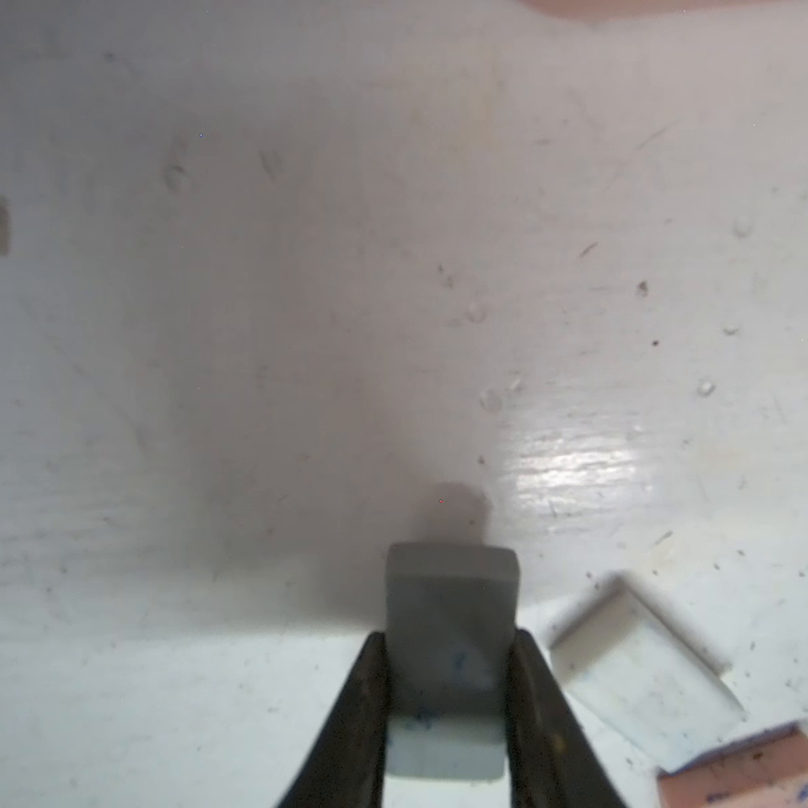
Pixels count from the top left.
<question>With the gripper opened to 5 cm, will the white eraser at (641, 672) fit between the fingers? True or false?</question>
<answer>True.</answer>
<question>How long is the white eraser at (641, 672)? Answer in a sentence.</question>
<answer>I'd guess 4.9 cm.</answer>
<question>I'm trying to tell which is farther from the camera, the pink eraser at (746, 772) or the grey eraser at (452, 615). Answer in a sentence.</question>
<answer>The pink eraser is further.</answer>
